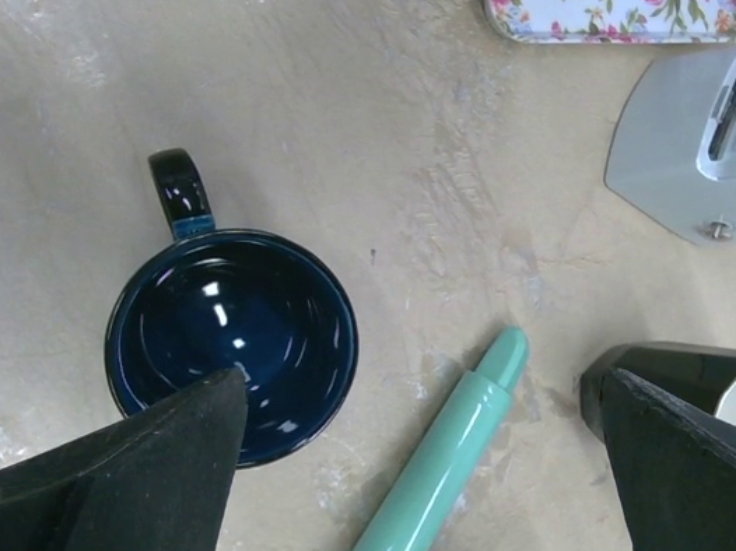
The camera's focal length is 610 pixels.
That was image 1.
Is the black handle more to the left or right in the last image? Left.
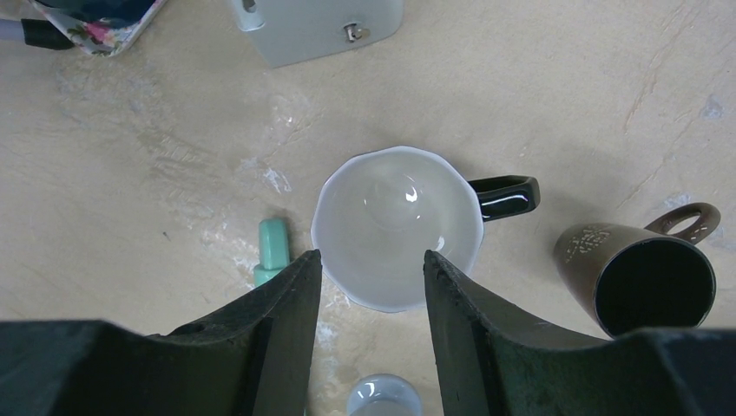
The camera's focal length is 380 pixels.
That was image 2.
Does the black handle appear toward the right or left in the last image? Right.
